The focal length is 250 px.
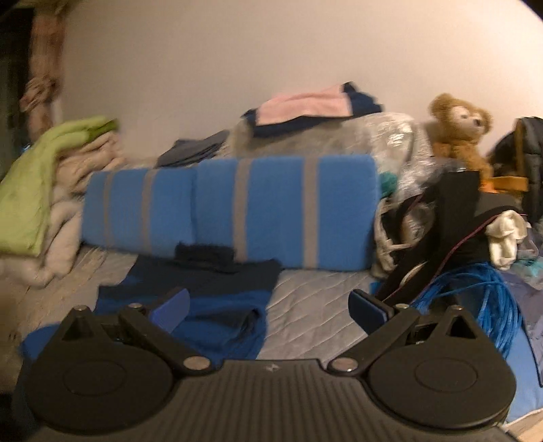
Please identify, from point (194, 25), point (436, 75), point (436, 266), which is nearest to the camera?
point (436, 266)

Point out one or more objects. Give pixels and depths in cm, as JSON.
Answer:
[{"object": "garment", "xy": [210, 299], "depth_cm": 56.8}, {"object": "wall", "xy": [238, 51], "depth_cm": 82.5}]

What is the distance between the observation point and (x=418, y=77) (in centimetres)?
69.9

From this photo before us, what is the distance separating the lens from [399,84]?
0.738m

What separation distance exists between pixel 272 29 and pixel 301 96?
0.339 m

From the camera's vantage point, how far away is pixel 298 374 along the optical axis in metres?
0.053

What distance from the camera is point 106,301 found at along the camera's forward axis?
0.549 meters

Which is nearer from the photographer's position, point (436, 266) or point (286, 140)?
point (436, 266)

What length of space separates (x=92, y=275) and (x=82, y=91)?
1143 mm

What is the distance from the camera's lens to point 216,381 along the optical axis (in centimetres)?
5.0

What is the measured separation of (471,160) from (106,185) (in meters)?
1.300

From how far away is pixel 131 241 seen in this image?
845 millimetres

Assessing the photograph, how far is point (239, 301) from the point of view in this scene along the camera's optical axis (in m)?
0.552

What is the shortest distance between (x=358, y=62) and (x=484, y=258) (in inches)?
30.71

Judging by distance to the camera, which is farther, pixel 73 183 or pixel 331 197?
pixel 73 183

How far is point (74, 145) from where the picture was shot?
31.36 inches

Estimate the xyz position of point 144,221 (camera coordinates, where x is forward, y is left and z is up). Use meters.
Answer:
(0.820, 0.454, 0.034)

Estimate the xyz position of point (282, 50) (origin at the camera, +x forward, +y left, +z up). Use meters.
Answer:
(0.790, -0.041, 0.694)
